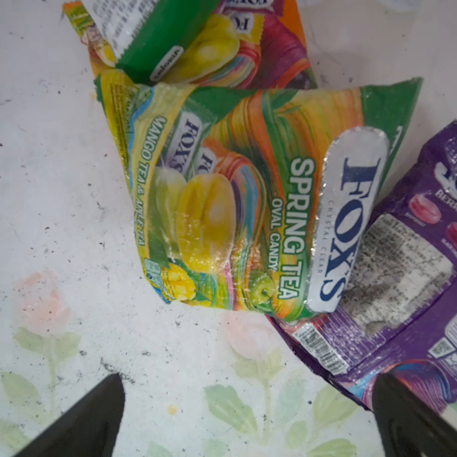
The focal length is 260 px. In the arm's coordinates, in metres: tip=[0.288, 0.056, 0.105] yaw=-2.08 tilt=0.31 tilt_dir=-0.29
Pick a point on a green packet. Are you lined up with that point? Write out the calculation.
Green packet: at (150, 31)
Spot straight below the gripper: (252, 312)
Offset right in the picture ≈ -0.047 m
Offset up in the picture ≈ 0.138 m
Picture right, in the arm's axes = (cos(yaw), sin(yaw)) = (cos(-2.08), sin(-2.08)) = (-0.487, -0.873)
Picture up, in the arm's axes = (-sin(yaw), cos(yaw)) = (0.873, -0.487)
Move = offset right × picture right + offset up × picture up = -0.047 × (-0.487, -0.873) + 0.138 × (0.873, -0.487) = (0.143, -0.026) m
Goal = tip + move = (0.288, 0.056) + (0.143, -0.026) = (0.431, 0.030) m
Distance to move = √(0.143² + (-0.026)²) = 0.145 m
Lined up (within 0.02 m)? 0.145 ≥ 0.02, so no
